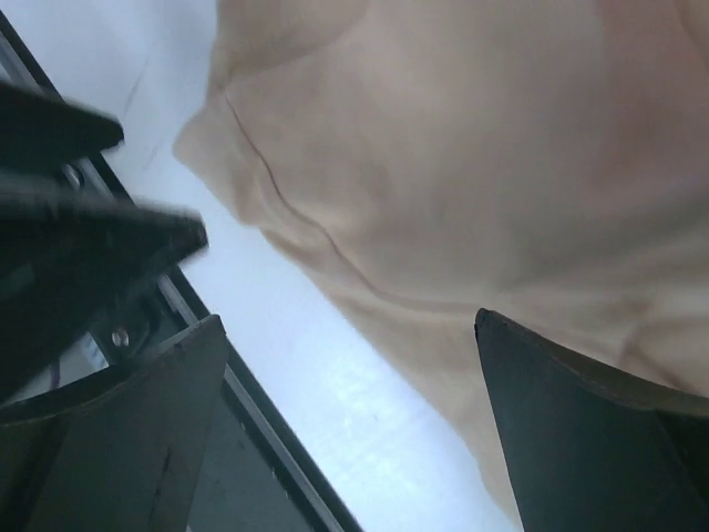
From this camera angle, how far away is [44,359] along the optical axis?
106 mm

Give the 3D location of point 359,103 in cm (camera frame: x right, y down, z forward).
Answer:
(0.0, -8.4, 20.9)

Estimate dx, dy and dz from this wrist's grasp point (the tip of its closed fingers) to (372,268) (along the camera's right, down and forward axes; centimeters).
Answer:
(0.8, -2.1, 6.9)

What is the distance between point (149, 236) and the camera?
113mm

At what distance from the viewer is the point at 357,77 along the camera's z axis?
0.206 meters

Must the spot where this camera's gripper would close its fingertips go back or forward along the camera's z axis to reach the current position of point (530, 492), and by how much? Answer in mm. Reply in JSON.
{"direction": "back", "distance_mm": 43}

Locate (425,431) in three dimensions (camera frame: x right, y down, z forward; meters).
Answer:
(0.036, 0.085, 0.232)

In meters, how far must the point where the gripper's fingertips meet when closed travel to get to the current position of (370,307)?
0.078

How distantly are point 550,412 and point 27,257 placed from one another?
12.2 centimetres

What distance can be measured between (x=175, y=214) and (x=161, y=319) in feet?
0.728

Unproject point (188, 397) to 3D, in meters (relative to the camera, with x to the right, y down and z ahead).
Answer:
(-0.045, 0.032, 0.113)

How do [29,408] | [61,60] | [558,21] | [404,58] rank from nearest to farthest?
[29,408]
[558,21]
[404,58]
[61,60]

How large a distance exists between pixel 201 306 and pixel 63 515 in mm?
237

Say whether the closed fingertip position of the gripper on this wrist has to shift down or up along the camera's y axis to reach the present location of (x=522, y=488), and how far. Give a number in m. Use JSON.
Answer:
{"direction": "down", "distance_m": 0.038}

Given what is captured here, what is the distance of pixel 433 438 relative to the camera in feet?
0.756

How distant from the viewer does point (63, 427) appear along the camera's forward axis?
0.214 ft

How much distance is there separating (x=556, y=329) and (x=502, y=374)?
0.237 feet

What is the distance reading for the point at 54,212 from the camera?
9.5 cm

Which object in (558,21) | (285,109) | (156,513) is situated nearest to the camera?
(156,513)

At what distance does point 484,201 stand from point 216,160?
0.165 meters

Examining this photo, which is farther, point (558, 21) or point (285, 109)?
point (285, 109)

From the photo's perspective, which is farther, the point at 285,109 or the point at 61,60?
the point at 61,60

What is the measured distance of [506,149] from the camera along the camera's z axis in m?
0.171

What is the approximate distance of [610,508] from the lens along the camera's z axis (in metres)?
0.073

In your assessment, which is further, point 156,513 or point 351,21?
point 351,21

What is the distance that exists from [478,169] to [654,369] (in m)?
0.107

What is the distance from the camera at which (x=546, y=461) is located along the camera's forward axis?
9.6cm
